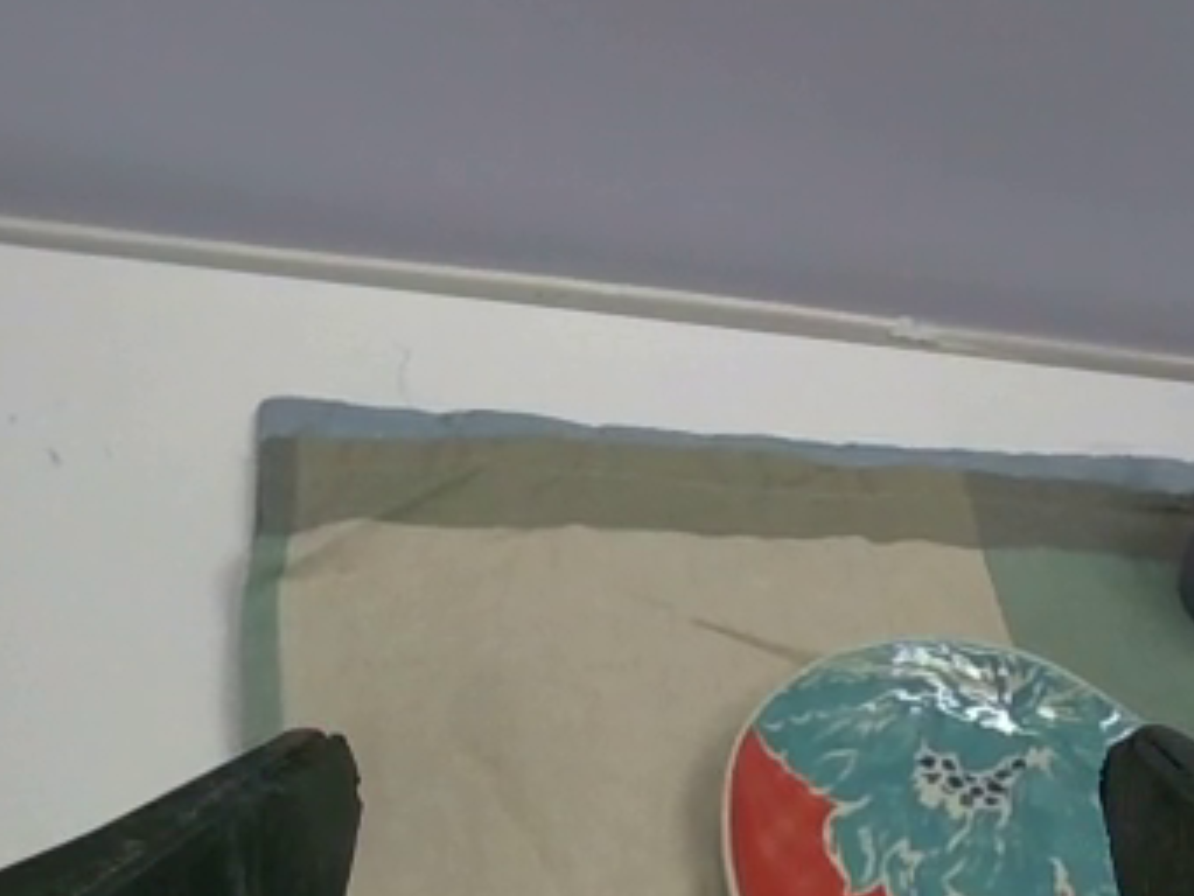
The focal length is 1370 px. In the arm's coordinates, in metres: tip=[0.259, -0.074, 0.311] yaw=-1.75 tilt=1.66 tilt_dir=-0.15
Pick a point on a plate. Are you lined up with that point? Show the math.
Plate: pixel (950, 894)
Going straight down, the gripper lands: below the image
Error right in the image ~ 0.149 m
Error up in the image ~ 0.184 m
Image right, in the arm's axes = (cos(yaw), sin(yaw)) = (cos(-1.75), sin(-1.75)) = (-0.178, -0.984)
Image up, in the arm's axes = (-sin(yaw), cos(yaw)) = (0.984, -0.178)
Move = error right * image right + error up * image up = 0.149 * (-0.178, -0.984) + 0.184 * (0.984, -0.178) = (0.155, -0.179) m
New position = tip + move = (0.259, -0.074) + (0.155, -0.179) = (0.414, -0.253) m
Length of the move = sqrt(0.155**2 + (-0.179)**2) = 0.237 m
Lined up (within 0.02 m)? 0.237 >= 0.02, so no
